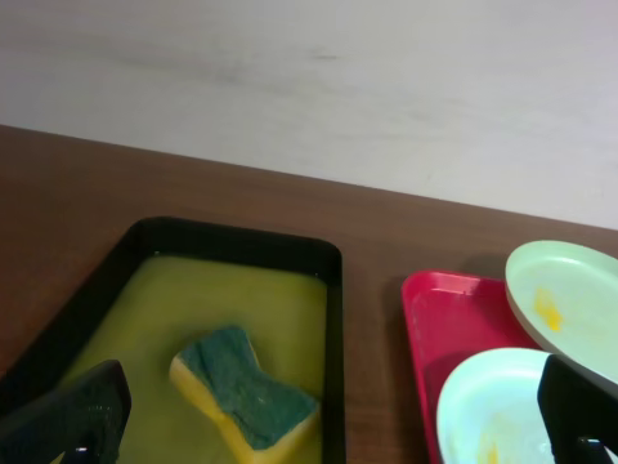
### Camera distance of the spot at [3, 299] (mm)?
around 334 millimeters

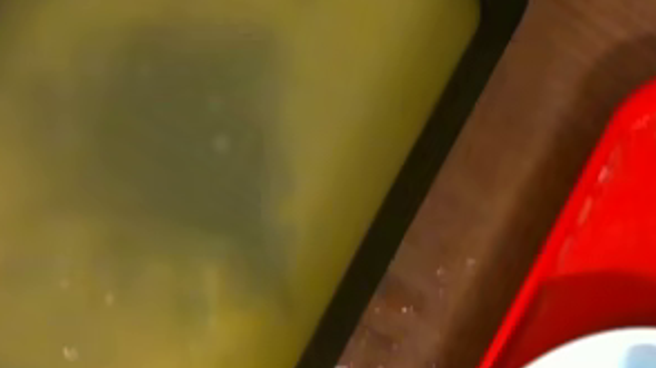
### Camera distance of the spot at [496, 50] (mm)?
around 285 millimeters

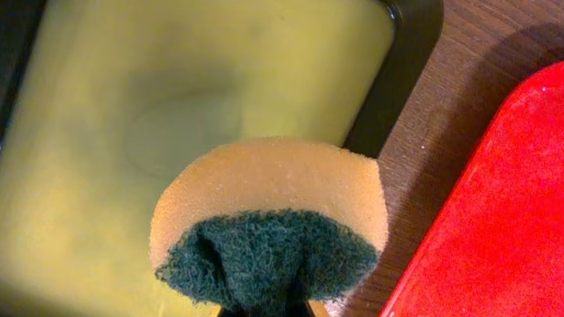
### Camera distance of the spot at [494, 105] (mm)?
around 213 millimeters

